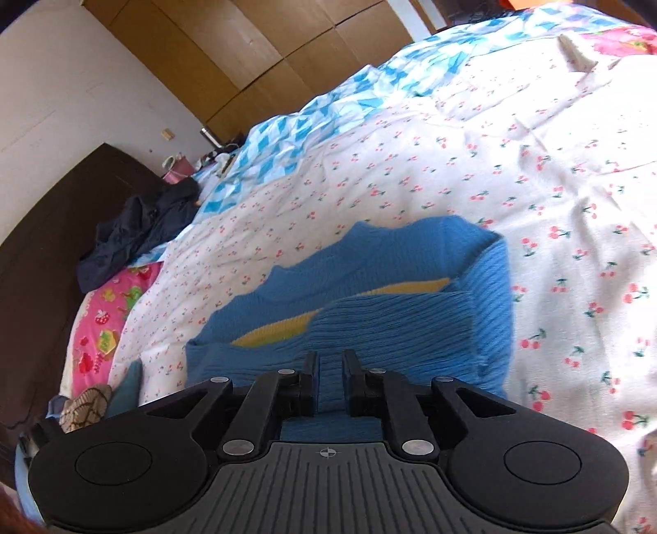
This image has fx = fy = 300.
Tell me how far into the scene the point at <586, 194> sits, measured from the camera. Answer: Approximately 17.0 centimeters.
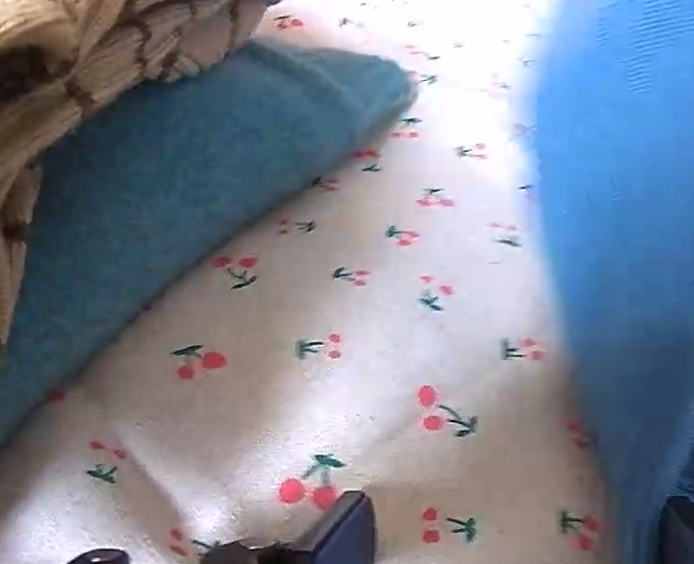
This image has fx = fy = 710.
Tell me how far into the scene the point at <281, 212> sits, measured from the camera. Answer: Approximately 24.3 centimeters.
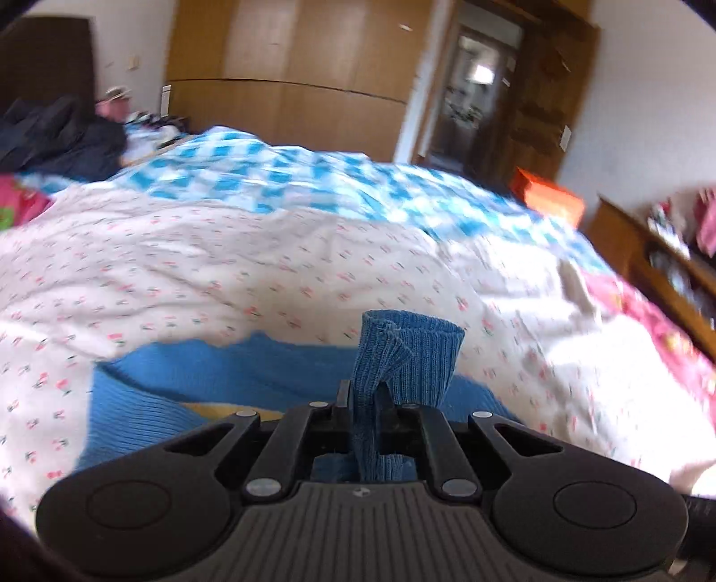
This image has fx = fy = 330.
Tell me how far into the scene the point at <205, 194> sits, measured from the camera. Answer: Approximately 57.6 centimeters.
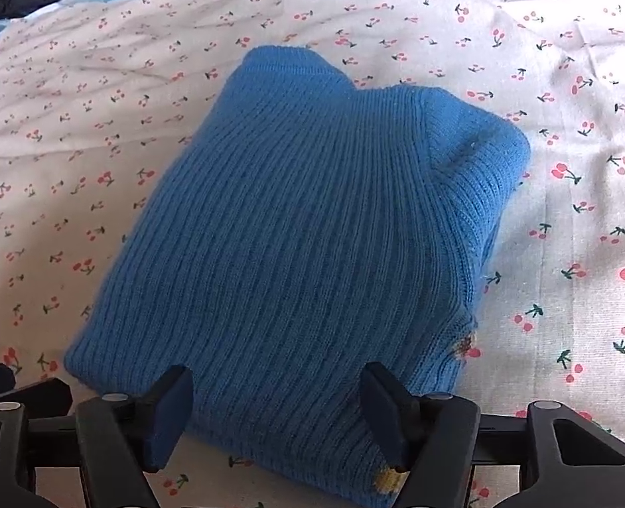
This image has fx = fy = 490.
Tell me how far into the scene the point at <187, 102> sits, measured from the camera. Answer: Approximately 39.1 centimeters.
